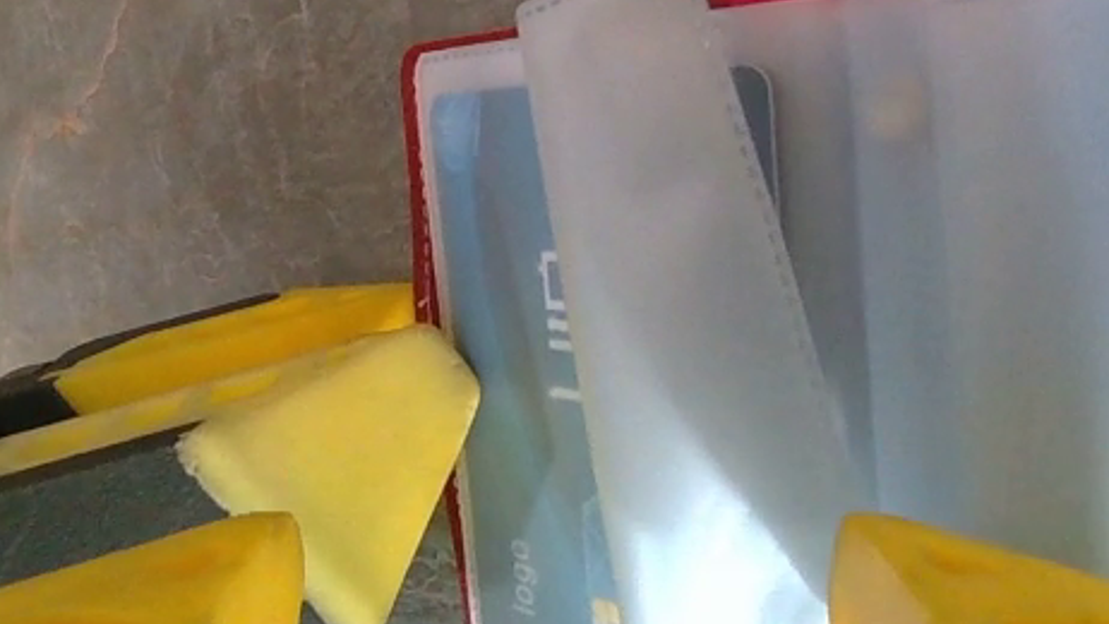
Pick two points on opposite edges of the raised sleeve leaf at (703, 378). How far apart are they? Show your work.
Real size ≈ 2.6 cm
Endpoints: (583, 400), (817, 358)
Size in the image = √((817 − 583)² + (400 − 358)²) = 238 px
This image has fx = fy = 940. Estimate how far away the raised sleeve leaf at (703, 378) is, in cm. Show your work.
Distance = focal length × real size ÷ size in the image = 940 × 2.6 ÷ 238 = 10.3 cm
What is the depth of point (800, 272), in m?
0.105
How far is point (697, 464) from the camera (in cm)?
10.1
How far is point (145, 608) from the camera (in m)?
0.071
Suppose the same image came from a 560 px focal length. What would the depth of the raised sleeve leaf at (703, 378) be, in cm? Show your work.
Distance = focal length × real size ÷ size in the image = 560 × 2.6 ÷ 238 = 6.1 cm
